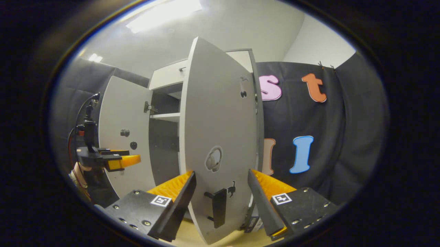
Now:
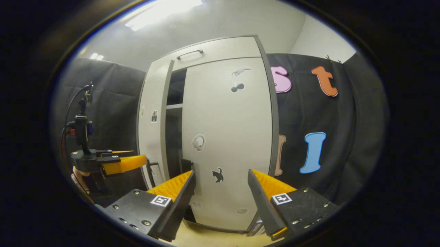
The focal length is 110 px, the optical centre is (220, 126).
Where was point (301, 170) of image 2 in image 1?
[291, 170]
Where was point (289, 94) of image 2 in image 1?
[279, 101]
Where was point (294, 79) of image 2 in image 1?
[285, 87]
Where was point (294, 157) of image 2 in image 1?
[284, 158]
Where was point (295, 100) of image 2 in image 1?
[285, 107]
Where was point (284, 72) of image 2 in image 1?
[276, 80]
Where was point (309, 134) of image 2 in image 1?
[297, 137]
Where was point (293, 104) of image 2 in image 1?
[282, 111]
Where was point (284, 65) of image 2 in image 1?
[275, 73]
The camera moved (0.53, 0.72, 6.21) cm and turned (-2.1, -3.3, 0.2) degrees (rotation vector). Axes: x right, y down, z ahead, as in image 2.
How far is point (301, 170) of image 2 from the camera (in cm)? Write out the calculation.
Same point in image 1: (291, 170)
Lens distortion: too large to triangulate
Estimated depth: about 50.2 cm
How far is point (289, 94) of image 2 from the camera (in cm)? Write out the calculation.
Same point in image 1: (279, 101)
Lens distortion: too large to triangulate
Estimated depth: about 54.8 cm
